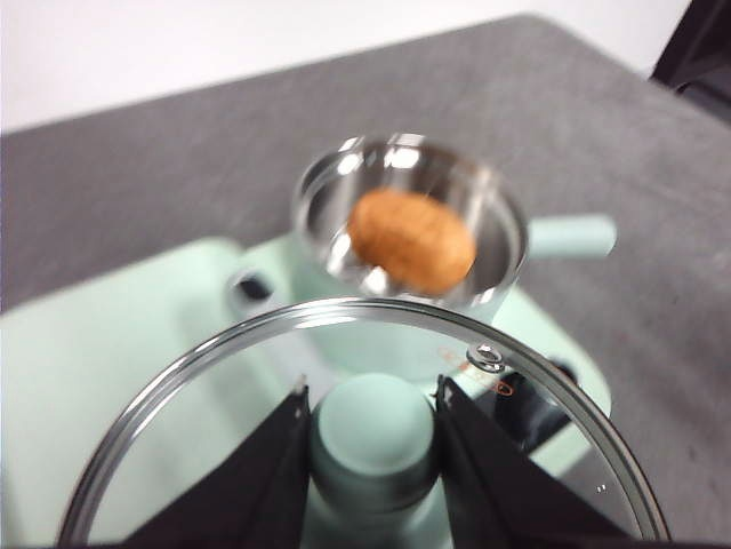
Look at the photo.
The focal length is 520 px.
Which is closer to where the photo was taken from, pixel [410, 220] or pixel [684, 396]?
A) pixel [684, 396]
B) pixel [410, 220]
B
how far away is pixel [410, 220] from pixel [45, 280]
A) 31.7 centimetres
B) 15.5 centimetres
A
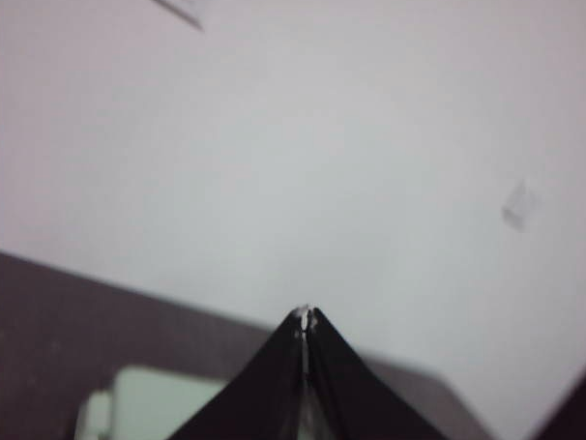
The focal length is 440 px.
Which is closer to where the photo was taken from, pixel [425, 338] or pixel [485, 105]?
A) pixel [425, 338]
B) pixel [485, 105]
B
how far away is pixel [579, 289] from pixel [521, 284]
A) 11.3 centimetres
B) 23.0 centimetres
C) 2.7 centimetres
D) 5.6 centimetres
B
